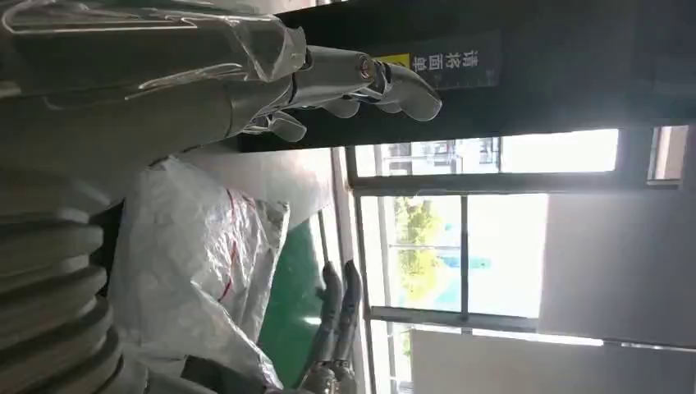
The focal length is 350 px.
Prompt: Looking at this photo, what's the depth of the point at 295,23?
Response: About 15.1in.

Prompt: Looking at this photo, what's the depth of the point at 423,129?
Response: About 14.4in.

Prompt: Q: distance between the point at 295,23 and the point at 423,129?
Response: About 7.2in.

